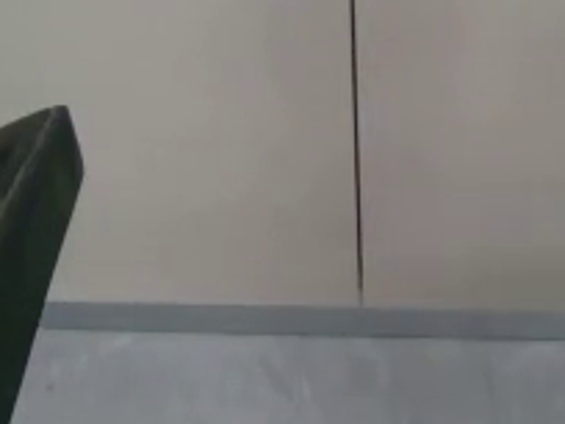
distance the spot at column 555, row 248 to the spot at column 112, row 184 (cm) ... 31.4
deeper object, the spot at column 452, row 383 vs the spot at column 436, row 242 ... spot at column 452, row 383
the spot at column 544, row 123 / the spot at column 544, row 87 distance (cm) ... 2.8
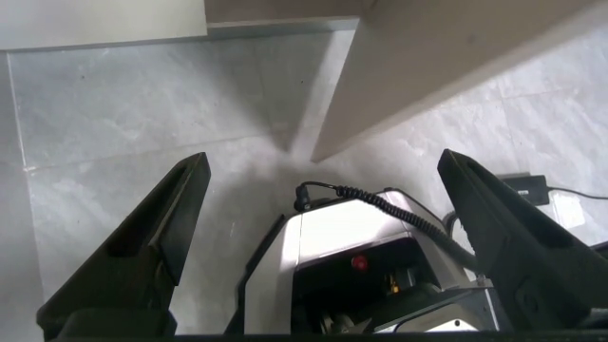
distance the spot at column 536, row 69 to the spot at column 534, row 74 (cm) ... 2.1
deeper object, the spot at column 218, row 195 vs the spot at column 577, row 128 ... spot at column 577, row 128
the spot at column 566, row 201 / the spot at column 218, row 195 distance (cm) ... 111.5
